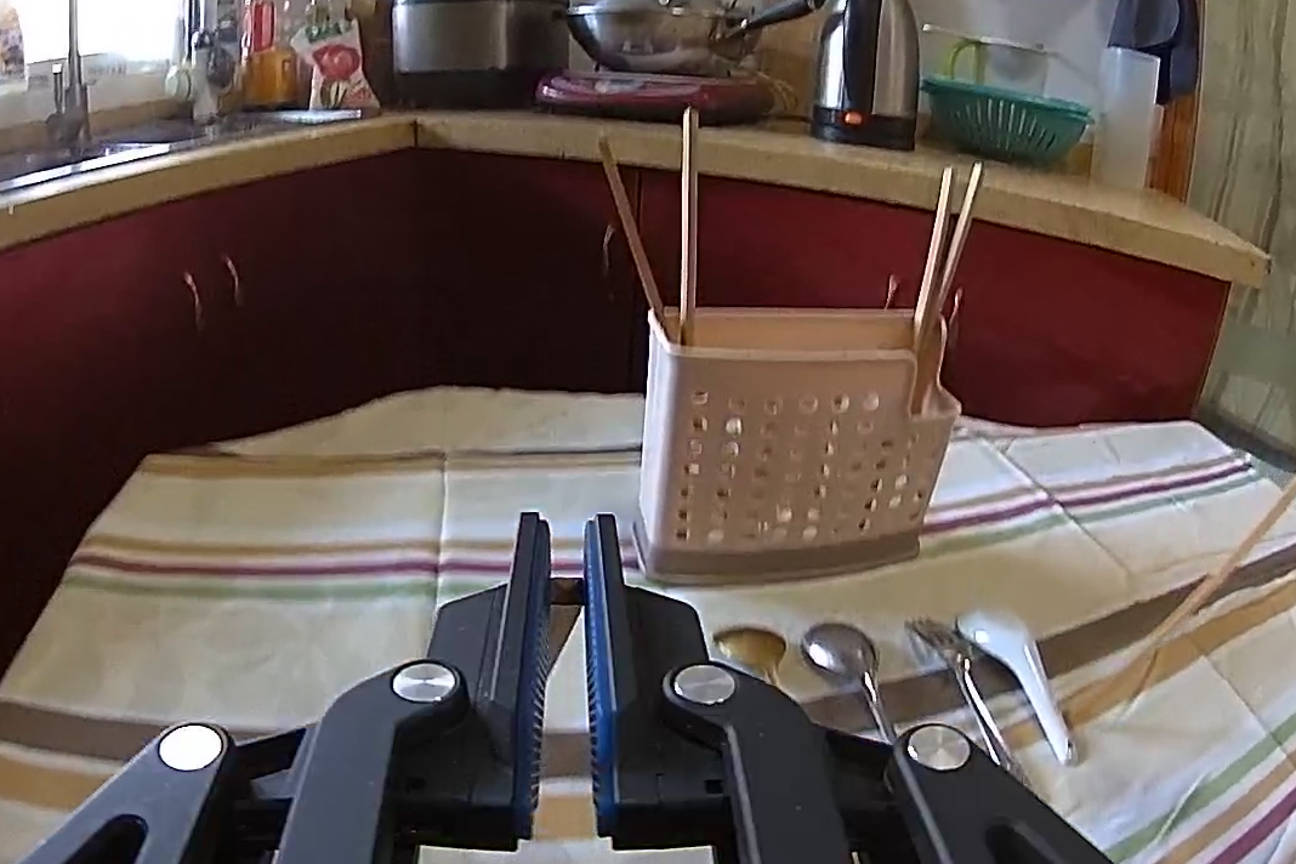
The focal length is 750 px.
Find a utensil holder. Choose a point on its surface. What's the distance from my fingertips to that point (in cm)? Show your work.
Where the fingertips would meet: pixel (566, 548), depth: about 13.1 cm
Utensil holder: pixel (786, 449), depth: about 37.8 cm
Forward = object depth - fingertip depth = 37.8 - 13.1 = 24.7 cm
Right of the fingertips: about 11.5 cm
Down from the fingertips: about 1.5 cm
Distance = sqrt(forward^2 + right^2 + down^2) = sqrt(24.7^2 + 11.5^2 + 1.5^2) = 27.3 cm
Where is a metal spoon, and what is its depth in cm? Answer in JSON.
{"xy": [841, 652], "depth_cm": 34.3}
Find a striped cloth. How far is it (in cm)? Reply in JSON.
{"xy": [261, 575], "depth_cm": 39.7}
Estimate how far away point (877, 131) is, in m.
0.877
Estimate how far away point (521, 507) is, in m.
0.475
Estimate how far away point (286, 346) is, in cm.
89.2
